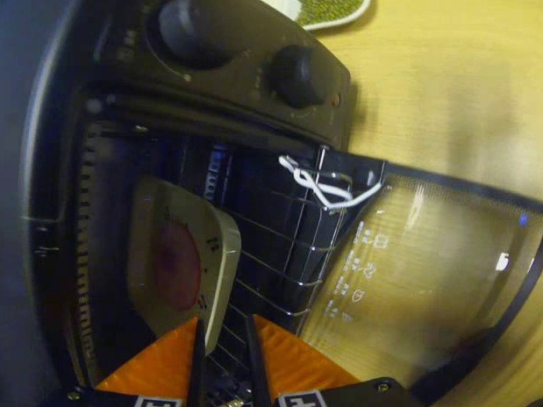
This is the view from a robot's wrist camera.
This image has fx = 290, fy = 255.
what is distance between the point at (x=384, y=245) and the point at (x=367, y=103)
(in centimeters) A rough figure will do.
11 centimeters.
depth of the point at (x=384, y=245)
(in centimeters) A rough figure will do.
18 centimeters.
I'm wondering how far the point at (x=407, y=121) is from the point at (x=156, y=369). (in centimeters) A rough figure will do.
21 centimeters.
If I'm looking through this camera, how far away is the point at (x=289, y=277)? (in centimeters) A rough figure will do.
17 centimeters.
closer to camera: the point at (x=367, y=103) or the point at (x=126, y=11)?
The point at (x=126, y=11).
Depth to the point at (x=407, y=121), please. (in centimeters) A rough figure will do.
17 centimeters.
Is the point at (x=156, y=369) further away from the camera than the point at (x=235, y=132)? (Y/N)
N.
